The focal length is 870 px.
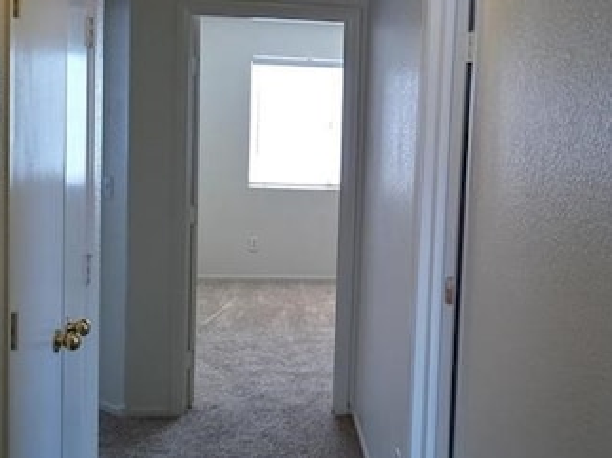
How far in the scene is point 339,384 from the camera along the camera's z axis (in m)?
4.34

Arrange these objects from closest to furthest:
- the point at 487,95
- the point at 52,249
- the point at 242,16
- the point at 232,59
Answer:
1. the point at 487,95
2. the point at 52,249
3. the point at 242,16
4. the point at 232,59

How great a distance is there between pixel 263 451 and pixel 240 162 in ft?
14.5

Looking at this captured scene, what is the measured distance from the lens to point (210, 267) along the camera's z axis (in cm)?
806

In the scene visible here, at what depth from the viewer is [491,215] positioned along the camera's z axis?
1.79 meters

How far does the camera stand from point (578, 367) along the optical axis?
128cm

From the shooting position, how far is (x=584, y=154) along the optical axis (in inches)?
49.8

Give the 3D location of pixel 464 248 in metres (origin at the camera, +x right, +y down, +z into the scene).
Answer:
(0.38, 0.05, 2.04)

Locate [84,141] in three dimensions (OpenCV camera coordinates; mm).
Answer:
(-639, -256, 2638)

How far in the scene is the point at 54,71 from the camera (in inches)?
87.9

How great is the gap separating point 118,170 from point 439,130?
2169 mm

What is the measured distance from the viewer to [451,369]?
2.57 m

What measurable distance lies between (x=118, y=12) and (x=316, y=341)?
257 centimetres

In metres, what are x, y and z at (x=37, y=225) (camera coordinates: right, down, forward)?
(-0.62, -0.01, 2.11)

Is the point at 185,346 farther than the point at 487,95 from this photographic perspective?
Yes

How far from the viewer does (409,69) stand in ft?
9.39

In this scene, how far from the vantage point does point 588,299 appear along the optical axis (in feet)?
4.07

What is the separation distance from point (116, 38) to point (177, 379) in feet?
5.35

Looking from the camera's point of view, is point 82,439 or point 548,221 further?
point 82,439

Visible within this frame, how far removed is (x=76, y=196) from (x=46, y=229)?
370mm

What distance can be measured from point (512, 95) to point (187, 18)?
273 cm

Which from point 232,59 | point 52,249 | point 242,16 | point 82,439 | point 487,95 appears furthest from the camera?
point 232,59

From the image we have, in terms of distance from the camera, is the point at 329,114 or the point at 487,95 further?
the point at 329,114
